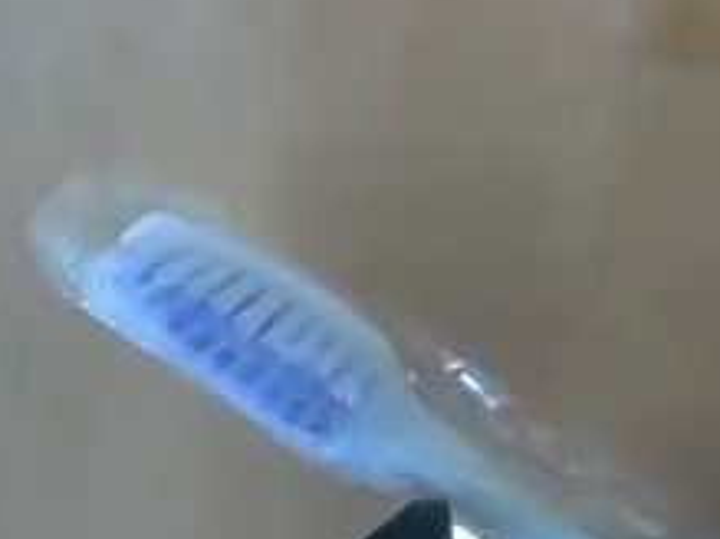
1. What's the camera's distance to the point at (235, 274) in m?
0.117 meters
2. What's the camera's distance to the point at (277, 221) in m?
0.118 meters
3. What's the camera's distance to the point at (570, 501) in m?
0.107 meters
